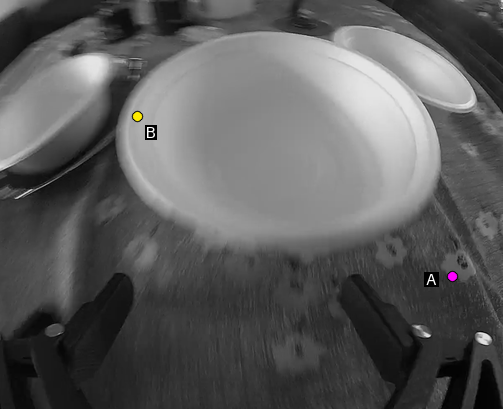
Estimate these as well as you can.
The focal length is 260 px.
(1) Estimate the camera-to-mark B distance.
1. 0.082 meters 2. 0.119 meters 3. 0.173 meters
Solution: 2
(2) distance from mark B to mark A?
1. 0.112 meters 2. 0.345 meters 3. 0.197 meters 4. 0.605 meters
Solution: 3
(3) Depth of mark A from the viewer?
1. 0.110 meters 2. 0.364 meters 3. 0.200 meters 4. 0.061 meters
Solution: 1
